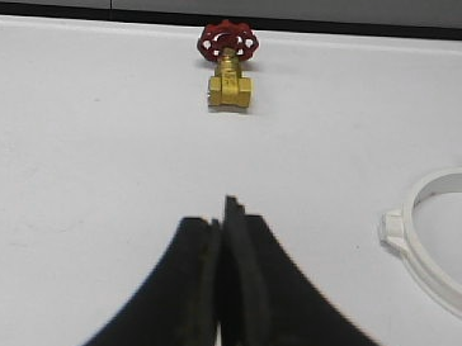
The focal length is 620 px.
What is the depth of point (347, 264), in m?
0.404
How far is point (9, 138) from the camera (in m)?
0.463
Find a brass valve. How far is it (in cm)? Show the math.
Position in the image: (227, 43)
Opposite edges: (225, 105), (228, 21)
Size in pixels = √((228 − 225)² + (105 − 21)²) = 84 px
Real size ≈ 7.2 cm
Distance = focal length × real size ÷ size in pixels = 620 × 7.2 ÷ 84 = 53.1 cm
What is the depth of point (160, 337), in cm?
7.7
